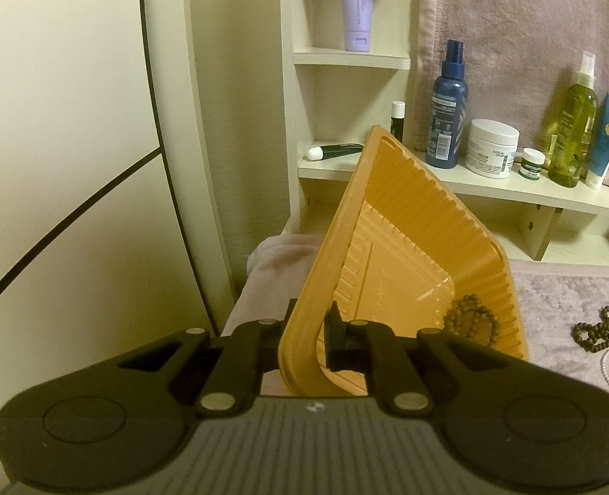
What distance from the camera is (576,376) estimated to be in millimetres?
239

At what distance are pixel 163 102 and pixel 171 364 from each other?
415 millimetres

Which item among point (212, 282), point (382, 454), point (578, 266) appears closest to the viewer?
point (382, 454)

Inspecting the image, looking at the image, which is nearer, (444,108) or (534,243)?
(444,108)

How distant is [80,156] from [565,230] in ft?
2.318

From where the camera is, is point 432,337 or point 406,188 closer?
point 432,337

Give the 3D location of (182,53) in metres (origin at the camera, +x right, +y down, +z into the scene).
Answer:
(-0.156, -0.241, 0.343)

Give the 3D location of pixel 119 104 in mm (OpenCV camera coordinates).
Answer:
(-227, -169, 327)

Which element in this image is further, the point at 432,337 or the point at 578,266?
the point at 578,266

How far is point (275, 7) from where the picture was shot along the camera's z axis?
323 millimetres

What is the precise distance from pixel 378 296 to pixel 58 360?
36.1 cm

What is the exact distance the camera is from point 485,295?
0.320m

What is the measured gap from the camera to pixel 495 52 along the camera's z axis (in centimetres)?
29.9

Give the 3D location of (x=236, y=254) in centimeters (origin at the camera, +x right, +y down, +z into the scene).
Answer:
(-12.2, 1.4, 58.7)

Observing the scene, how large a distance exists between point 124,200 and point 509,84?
51.3cm

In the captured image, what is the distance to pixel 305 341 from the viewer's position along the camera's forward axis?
0.104 meters

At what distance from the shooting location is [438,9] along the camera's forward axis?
0.939 ft

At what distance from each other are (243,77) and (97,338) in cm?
39.1

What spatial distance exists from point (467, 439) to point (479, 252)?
13.05 inches

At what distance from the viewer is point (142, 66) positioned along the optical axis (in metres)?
0.340

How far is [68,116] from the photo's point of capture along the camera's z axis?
262 millimetres

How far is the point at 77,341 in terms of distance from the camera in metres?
0.319

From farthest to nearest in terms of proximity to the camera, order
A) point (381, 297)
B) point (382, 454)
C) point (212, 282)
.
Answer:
point (212, 282), point (381, 297), point (382, 454)
